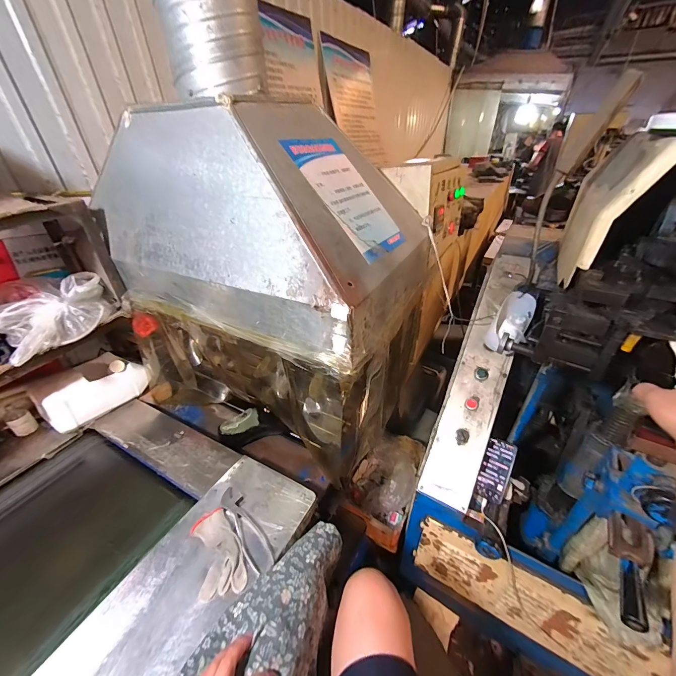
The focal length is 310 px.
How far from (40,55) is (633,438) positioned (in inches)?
61.77

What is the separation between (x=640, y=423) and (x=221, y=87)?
3.145ft

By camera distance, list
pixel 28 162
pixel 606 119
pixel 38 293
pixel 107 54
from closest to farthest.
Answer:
pixel 606 119
pixel 38 293
pixel 28 162
pixel 107 54

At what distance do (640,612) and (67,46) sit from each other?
5.555ft

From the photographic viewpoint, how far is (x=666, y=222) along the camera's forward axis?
0.582 m

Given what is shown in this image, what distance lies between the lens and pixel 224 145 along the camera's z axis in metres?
0.581

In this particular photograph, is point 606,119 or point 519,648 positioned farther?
point 519,648

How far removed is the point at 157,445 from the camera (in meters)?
0.820

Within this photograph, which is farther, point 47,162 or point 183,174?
point 47,162

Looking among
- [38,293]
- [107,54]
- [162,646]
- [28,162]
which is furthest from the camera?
[107,54]

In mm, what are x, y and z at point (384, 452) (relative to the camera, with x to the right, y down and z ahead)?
(190, 468, 1257)

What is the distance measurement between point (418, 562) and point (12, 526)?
106.7 cm

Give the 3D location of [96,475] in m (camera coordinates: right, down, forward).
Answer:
(-0.612, 0.349, 0.779)

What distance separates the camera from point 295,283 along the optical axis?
571mm

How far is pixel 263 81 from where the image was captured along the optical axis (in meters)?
0.673

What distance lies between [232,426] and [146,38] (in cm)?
126.8

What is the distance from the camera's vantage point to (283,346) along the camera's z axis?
675mm

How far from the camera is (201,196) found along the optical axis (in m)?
0.634

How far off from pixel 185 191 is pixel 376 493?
1.152 m

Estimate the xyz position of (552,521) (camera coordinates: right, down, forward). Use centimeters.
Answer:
(53.5, 45.7, 76.8)

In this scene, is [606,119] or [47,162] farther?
[47,162]

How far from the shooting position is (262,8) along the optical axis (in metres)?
1.318

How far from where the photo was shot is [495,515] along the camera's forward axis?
31.54 inches
